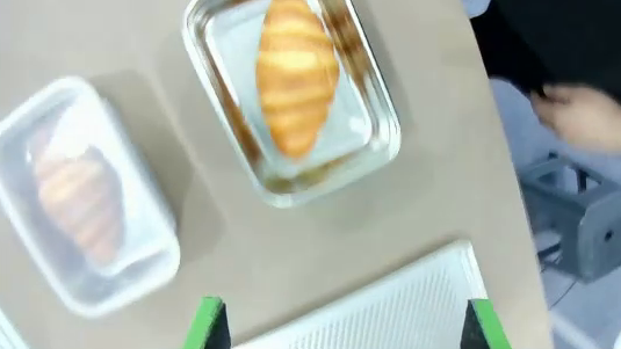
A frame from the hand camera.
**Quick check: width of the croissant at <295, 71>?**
The real width of the croissant at <295, 71> is roughly 6.7 cm.

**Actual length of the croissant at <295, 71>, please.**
The true length of the croissant at <295, 71>, not its pixel size, is 12.6 cm.

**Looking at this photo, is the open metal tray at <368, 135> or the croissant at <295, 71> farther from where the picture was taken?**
Looking at the open metal tray at <368, 135> and the croissant at <295, 71>, the one further back is the open metal tray.

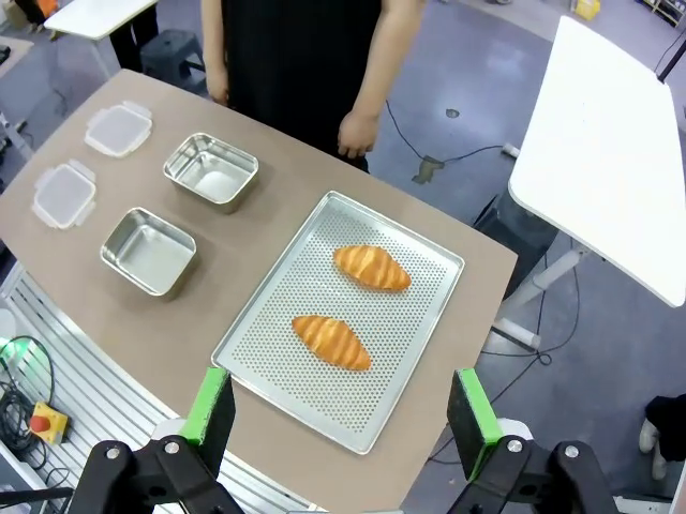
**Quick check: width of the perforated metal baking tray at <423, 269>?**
The real width of the perforated metal baking tray at <423, 269> is roughly 30.9 cm.

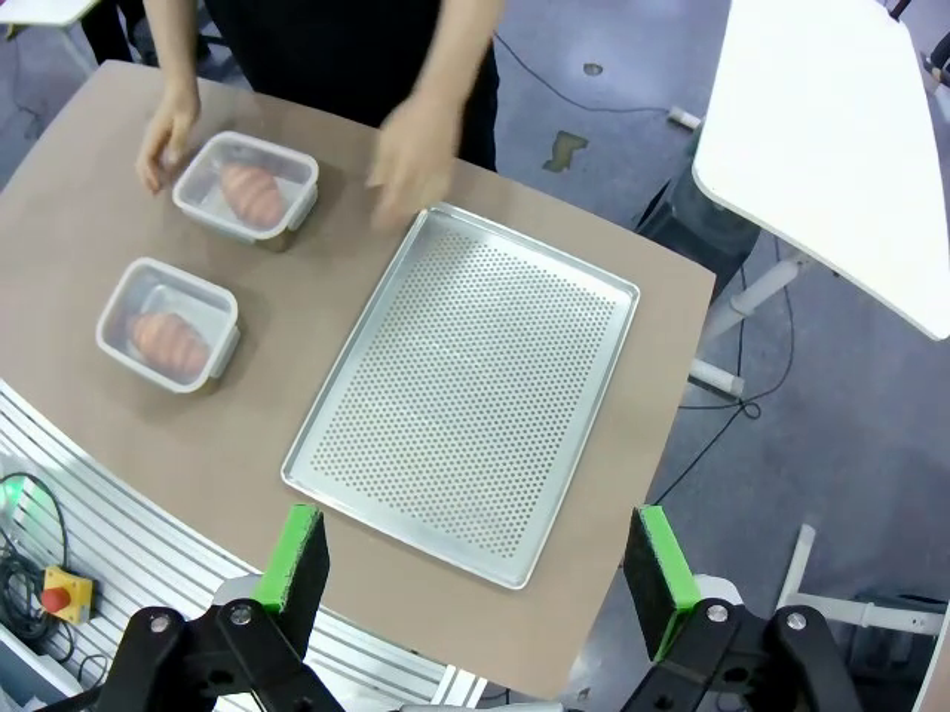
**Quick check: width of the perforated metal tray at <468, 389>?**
The real width of the perforated metal tray at <468, 389> is roughly 31.0 cm.

